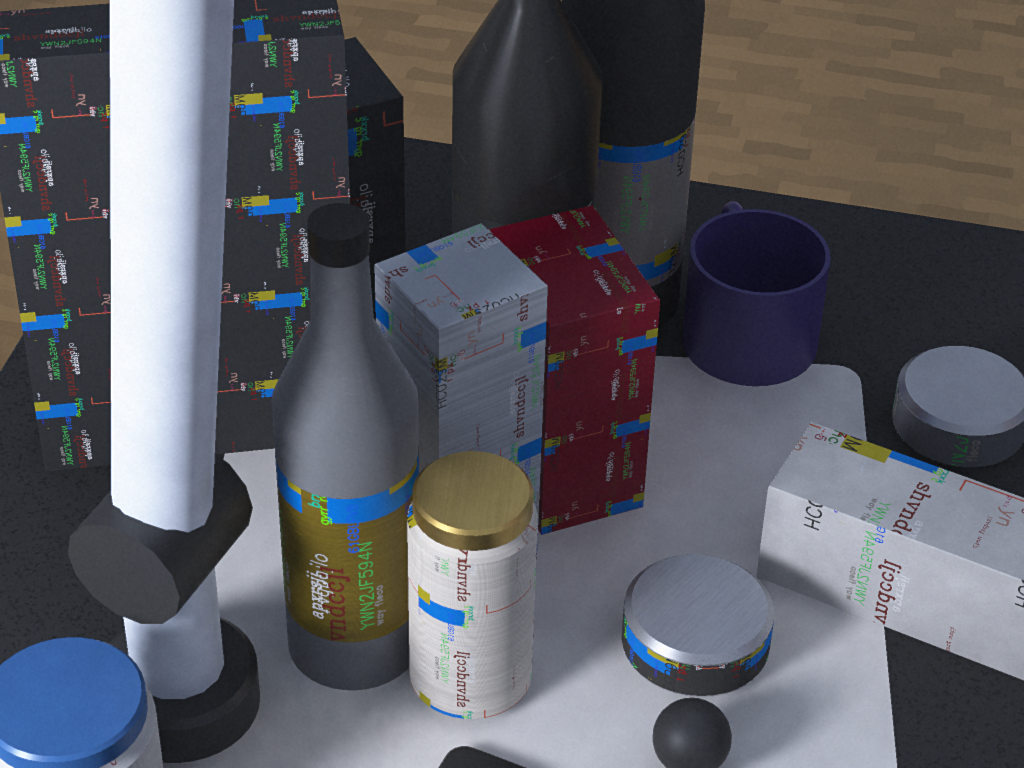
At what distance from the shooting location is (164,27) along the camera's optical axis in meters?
0.916

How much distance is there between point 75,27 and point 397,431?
0.290m

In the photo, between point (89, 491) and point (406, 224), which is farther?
point (406, 224)

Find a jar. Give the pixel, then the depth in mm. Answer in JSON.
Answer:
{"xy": [471, 584], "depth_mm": 1174}

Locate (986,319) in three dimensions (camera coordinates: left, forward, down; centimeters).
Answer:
(-32.1, 152.5, -4.4)

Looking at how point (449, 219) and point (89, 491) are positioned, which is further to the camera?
point (449, 219)

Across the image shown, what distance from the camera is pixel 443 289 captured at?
120.2 centimetres

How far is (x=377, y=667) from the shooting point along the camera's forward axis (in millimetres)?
1258

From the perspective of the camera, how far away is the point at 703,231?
1.470 m

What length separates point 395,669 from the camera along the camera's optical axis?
1.269 m

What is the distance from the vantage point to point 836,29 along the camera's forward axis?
3.480 metres

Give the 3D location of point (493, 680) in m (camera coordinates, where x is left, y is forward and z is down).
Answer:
(0.010, 1.227, 0.161)

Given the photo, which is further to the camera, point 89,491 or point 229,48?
point 89,491

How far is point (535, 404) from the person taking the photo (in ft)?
4.133

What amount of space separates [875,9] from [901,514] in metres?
2.372

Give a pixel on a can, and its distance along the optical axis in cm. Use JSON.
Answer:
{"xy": [960, 406], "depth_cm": 140.5}

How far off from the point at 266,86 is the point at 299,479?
22.4 centimetres

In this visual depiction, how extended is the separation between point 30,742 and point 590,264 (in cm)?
42.5

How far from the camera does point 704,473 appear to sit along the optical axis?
1.405 meters
